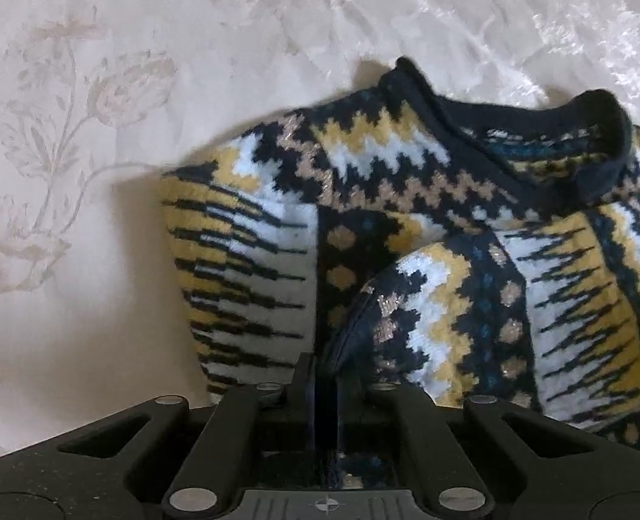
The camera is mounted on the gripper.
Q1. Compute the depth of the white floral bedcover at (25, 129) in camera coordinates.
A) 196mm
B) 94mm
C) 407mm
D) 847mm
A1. A

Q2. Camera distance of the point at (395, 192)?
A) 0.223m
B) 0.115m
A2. A

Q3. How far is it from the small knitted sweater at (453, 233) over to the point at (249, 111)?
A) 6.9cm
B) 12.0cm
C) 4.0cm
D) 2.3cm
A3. B

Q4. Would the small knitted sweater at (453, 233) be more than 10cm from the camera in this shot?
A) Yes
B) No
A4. A

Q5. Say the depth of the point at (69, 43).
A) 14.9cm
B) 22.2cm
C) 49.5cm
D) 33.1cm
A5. B

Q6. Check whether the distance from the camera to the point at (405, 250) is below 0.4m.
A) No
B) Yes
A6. B

